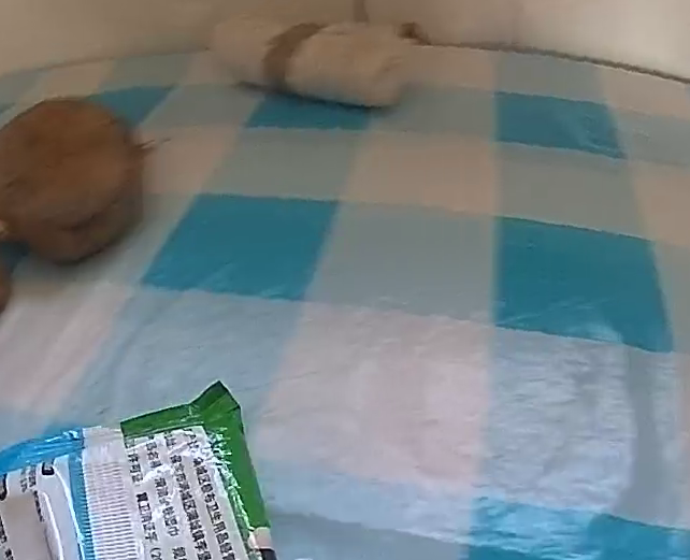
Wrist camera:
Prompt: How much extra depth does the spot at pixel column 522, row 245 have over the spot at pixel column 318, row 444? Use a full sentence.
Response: Relative to the camera, the spot at pixel column 522, row 245 is deeper than the spot at pixel column 318, row 444 by 5.9 cm.

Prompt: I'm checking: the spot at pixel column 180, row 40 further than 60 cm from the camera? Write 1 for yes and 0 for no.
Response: 0

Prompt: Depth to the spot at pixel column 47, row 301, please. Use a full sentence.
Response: Measured from the camera, the spot at pixel column 47, row 301 is 20.7 cm away.

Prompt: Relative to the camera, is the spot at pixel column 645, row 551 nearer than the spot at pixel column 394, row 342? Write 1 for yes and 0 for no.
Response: 1

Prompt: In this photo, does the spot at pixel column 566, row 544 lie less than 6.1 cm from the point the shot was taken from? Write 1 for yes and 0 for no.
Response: 0

